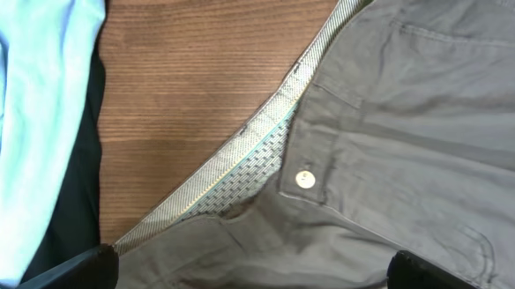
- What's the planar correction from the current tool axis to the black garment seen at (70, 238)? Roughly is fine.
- Left by 6 inches, then down by 4 inches.
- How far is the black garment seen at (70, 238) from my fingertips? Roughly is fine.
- 9 inches.
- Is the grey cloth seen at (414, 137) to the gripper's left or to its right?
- Right.
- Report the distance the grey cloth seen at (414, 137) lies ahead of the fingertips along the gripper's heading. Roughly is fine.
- 7 inches.
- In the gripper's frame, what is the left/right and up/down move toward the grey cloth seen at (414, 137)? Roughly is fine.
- Right by 6 inches, then down by 1 inch.
